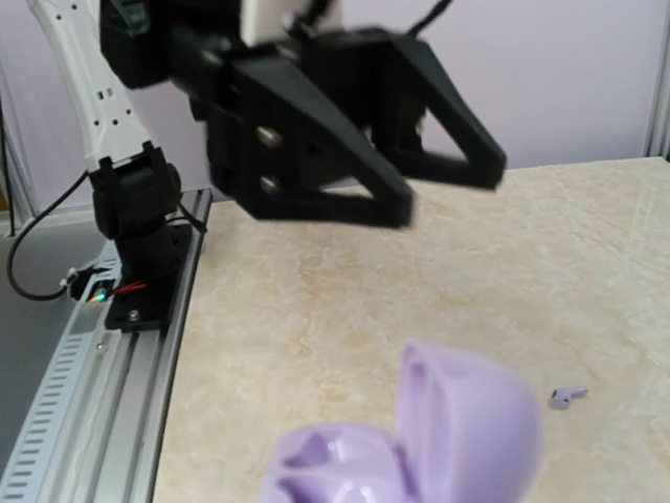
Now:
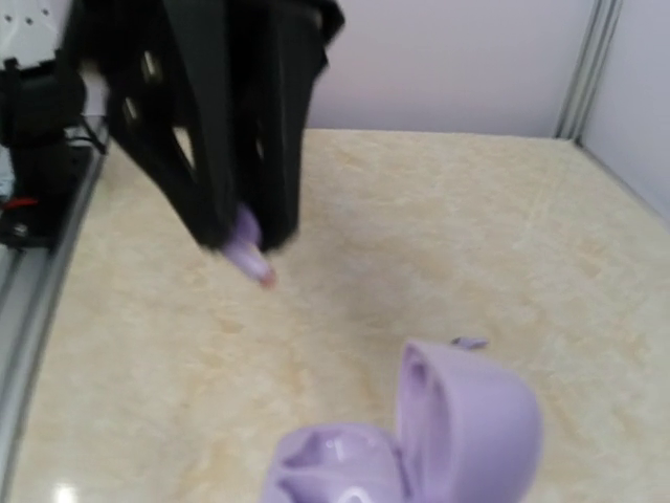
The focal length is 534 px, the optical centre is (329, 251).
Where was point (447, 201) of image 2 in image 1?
[539, 242]
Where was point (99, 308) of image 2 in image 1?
[211, 385]
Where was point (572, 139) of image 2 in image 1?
[662, 156]
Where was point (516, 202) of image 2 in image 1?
[610, 234]
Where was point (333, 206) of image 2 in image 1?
[426, 262]
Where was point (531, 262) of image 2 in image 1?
[628, 298]
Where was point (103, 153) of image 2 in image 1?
[201, 230]
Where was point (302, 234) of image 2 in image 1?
[396, 294]
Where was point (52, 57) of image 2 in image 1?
[141, 150]
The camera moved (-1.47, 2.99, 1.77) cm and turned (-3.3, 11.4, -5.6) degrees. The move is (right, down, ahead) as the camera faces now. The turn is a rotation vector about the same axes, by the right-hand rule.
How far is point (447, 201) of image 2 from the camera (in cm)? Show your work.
Match in image 1: (539, 242)
Lens distortion: too large to triangulate
Depth by eye ≈ 61.0 cm
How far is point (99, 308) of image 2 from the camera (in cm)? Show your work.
Match in image 1: (211, 385)
Lens distortion: too large to triangulate
Depth by eye ≈ 40.6 cm
